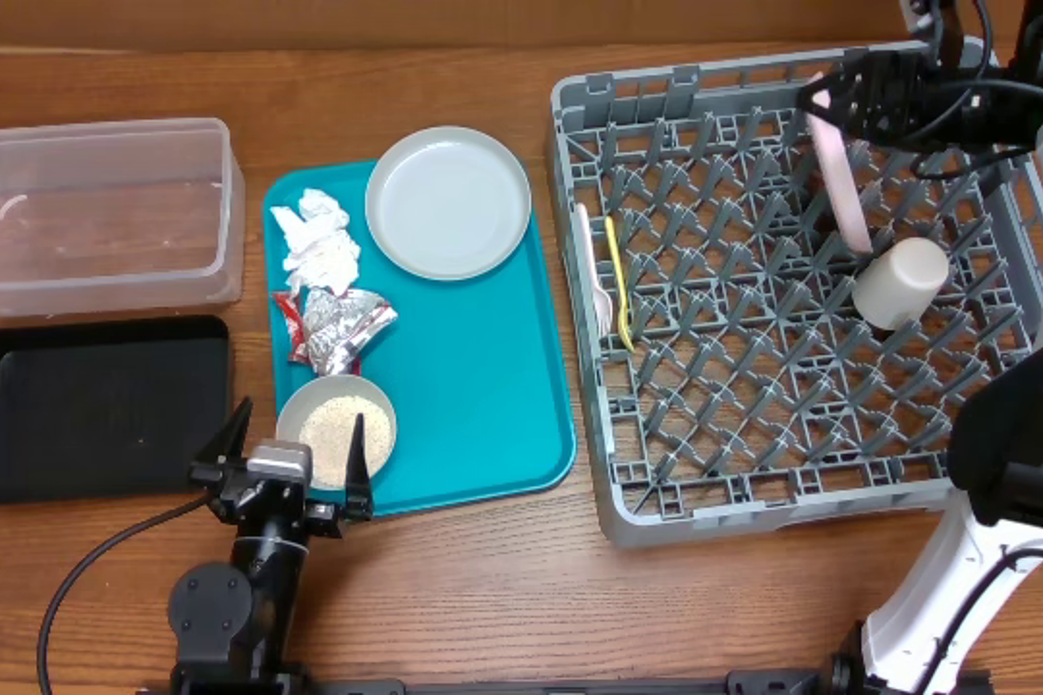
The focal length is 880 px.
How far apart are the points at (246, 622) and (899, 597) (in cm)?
47.3
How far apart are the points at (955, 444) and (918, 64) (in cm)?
29.2
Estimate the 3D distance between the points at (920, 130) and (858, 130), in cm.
4.9
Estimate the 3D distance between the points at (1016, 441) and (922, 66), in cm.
31.6
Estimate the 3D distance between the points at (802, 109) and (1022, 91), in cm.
18.2
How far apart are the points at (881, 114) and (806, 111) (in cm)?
6.8
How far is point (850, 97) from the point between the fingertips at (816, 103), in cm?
3.7
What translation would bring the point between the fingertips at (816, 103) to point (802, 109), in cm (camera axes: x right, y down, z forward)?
-2.1, 1.3, -3.0
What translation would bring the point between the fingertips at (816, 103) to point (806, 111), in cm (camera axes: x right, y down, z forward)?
-1.9, 1.6, -3.3
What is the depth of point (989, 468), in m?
0.521
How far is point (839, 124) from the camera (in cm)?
70.5
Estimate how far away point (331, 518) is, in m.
0.686
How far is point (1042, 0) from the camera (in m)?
0.633
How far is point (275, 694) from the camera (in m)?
0.639
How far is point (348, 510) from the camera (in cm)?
73.0
